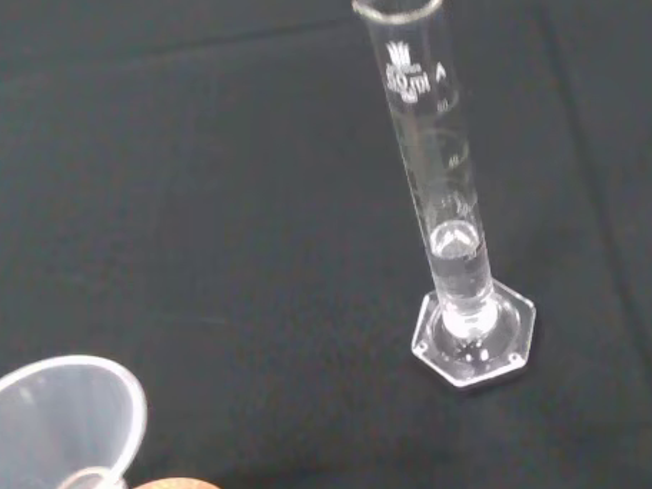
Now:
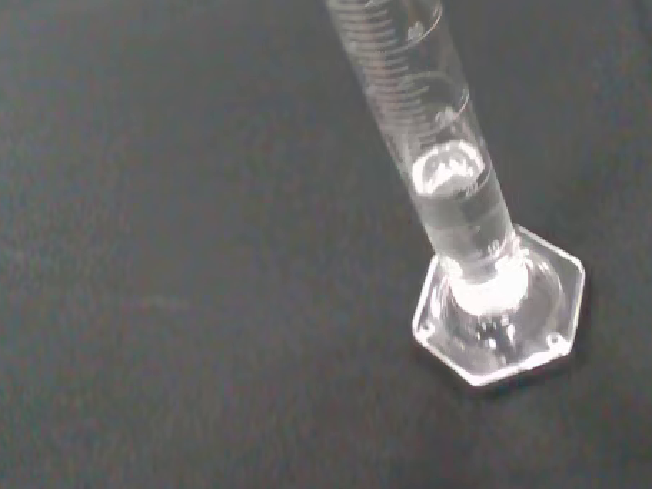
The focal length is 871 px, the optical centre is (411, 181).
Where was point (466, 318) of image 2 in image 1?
[452, 339]
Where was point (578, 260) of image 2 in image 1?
[531, 303]
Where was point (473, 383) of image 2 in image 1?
[457, 386]
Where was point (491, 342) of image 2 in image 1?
[468, 357]
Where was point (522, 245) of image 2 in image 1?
[495, 291]
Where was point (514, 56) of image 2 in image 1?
[482, 141]
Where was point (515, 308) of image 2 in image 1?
[486, 334]
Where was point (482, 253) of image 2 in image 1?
[472, 296]
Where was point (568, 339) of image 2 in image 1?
[523, 357]
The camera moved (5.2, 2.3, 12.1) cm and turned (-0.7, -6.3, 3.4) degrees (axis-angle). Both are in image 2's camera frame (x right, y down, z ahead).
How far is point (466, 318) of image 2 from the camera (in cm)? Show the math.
Match in image 1: (452, 339)
Lens distortion: small
Without the rotation = (452, 339) rotated by (0.7, 6.3, -3.4) degrees = (558, 324)
Disparity in x = 558 - 466 = 92 px
Pixels from centre = 558 - 411 = 147 px
Depth = (focal length × move right - pixels from centre × move ahead) / disparity = (871 × 5.2 - 147 × 12.1) / 92 = (4529.2 - 1778.7) / 92 = 2750.5 / 92 = 29.9 cm
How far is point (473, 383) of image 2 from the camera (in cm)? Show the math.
Match in image 1: (457, 386)
Lens distortion: small
Without the rotation = (457, 386) rotated by (0.7, 6.3, -3.4) degrees = (566, 371)
Disparity in x = 566 - 473 = 93 px
Pixels from centre = 566 - 411 = 155 px
Depth = (focal length × move right - pixels from centre × move ahead) / disparity = (871 × 5.2 - 155 × 12.1) / 93 = (4529.2 - 1875.5) / 93 = 2653.7 / 93 = 28.5 cm
